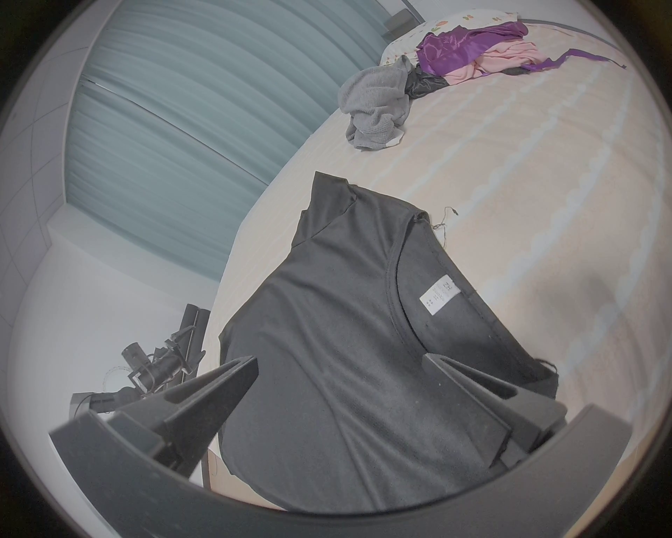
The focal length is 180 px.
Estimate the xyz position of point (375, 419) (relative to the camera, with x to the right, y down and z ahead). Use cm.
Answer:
(3.4, 12.9, 12.5)

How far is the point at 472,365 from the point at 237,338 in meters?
0.469

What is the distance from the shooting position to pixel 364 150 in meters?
0.345

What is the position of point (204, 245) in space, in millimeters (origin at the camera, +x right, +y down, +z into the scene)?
(-1545, -275, 1840)

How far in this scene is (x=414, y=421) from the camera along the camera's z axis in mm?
106

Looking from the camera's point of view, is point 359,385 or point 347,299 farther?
point 347,299

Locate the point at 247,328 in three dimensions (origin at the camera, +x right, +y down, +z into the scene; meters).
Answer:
(-0.202, 0.135, 0.379)

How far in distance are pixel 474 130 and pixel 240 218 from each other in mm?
1912

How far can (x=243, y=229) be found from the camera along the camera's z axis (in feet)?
3.767

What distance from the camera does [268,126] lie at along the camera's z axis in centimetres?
111.0

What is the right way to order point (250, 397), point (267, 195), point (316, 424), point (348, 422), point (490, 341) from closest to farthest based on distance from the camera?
1. point (490, 341)
2. point (348, 422)
3. point (316, 424)
4. point (250, 397)
5. point (267, 195)

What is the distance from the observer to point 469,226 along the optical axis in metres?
0.144

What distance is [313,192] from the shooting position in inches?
13.23

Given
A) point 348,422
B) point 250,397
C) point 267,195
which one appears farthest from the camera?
point 267,195

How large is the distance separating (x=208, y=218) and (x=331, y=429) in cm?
206.9

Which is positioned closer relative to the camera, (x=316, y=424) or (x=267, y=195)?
(x=316, y=424)

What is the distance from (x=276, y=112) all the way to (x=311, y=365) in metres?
1.580

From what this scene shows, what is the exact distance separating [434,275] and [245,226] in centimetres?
121.3

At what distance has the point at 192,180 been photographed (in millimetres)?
1273

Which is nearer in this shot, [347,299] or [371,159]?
[347,299]

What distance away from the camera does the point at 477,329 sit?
10.7 centimetres

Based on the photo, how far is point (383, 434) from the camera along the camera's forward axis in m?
0.114

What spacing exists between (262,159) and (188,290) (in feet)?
6.314
